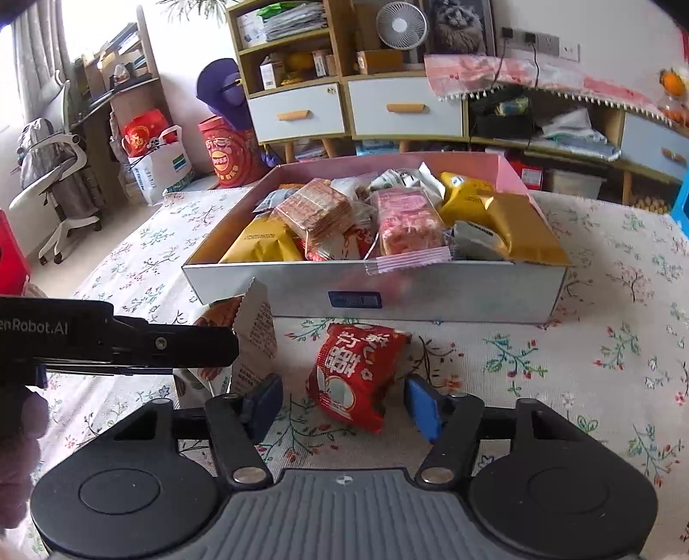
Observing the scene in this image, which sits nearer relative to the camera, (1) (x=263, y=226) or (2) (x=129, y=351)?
(2) (x=129, y=351)

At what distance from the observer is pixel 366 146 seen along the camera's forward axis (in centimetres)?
110.5

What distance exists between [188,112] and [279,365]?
179.7 cm

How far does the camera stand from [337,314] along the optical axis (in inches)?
8.07

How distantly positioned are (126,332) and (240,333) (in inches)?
2.11

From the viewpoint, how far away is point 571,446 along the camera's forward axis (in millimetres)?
53

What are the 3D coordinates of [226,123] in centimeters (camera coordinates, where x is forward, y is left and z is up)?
(119.5, 50.2, 67.9)

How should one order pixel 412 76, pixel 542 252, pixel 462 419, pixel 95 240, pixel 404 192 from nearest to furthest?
pixel 462 419 → pixel 542 252 → pixel 404 192 → pixel 412 76 → pixel 95 240

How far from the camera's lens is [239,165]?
4.351 feet

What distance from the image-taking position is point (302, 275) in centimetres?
19.0

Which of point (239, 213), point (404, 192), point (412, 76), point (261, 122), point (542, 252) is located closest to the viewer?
point (542, 252)

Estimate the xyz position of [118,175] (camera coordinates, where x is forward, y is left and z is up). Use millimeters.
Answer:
(1590, 1424, 696)

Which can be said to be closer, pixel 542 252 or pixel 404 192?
pixel 542 252

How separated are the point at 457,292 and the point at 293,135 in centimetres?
109.9

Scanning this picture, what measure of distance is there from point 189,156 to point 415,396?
1910 mm

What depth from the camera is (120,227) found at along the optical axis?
143.4 centimetres

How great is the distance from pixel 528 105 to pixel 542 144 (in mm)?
133

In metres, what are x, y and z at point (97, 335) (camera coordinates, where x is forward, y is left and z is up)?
(0.080, 0.080, -0.016)

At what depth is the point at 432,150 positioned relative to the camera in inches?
39.72

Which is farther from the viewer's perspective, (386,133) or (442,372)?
(386,133)

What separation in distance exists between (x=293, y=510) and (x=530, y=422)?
0.209ft

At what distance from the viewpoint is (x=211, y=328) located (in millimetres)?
122

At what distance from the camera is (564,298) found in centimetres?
19.0
